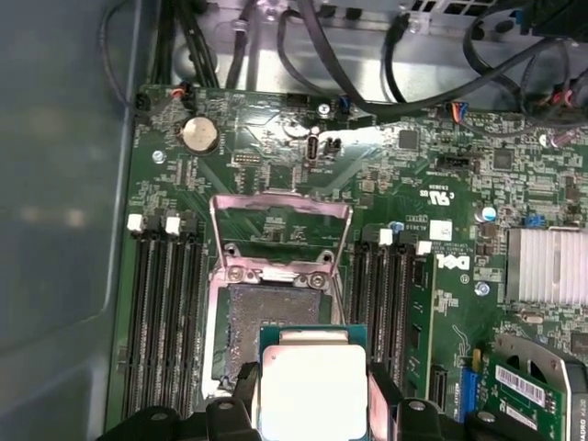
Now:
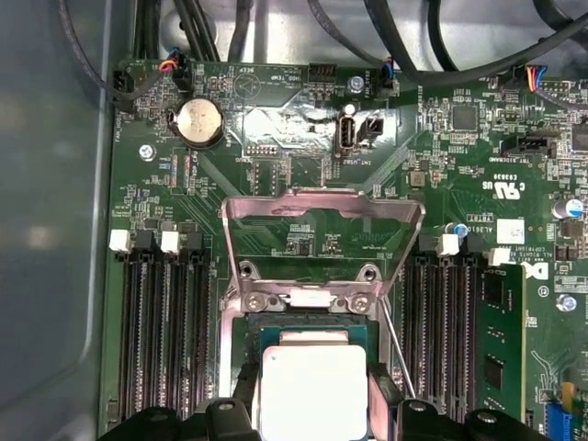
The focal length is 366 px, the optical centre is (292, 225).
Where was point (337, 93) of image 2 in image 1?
[309, 116]
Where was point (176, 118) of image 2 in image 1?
[182, 131]
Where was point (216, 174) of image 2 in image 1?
[211, 175]
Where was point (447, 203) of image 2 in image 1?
[391, 206]
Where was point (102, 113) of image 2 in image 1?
[125, 125]
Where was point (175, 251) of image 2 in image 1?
[177, 233]
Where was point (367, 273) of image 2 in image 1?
[325, 258]
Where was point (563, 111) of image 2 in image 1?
[487, 137]
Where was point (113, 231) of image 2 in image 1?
[130, 216]
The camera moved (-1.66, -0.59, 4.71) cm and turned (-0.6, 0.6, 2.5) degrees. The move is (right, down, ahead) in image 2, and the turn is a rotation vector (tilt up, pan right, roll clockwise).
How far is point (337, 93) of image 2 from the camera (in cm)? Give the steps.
Same point in image 1: (309, 116)
Lens distortion: small
With the camera's turn undone = (309, 116) rotated by (0.6, -0.6, -2.5) degrees = (300, 111)
Parallax in x = 300 - 337 = -37 px
Pixels from centre = 300 - 292 = 8 px
Depth = (focal length × move right - pixels from centre × move ahead) / parallax = (366 × (-1.66) - 8 × 4.71) / (-37) = (-607.56 - 37.68) / (-37) = -645.24 / (-37) = 17.4 cm
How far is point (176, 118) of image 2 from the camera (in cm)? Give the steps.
Same point in image 1: (182, 131)
Lens distortion: small
With the camera's turn undone = (182, 131) rotated by (0.6, -0.6, -2.5) degrees = (173, 132)
Parallax in y = 132 - 118 = 14 px
Pixels from centre = 132 - 225 = -93 px
Depth = (focal length × move down - pixels from centre × move ahead) / parallax = (366 × (-0.59) - (-93) × 4.71) / 14 = (-215.94 - (-438.03)) / 14 = 222.09 / 14 = 15.9 cm
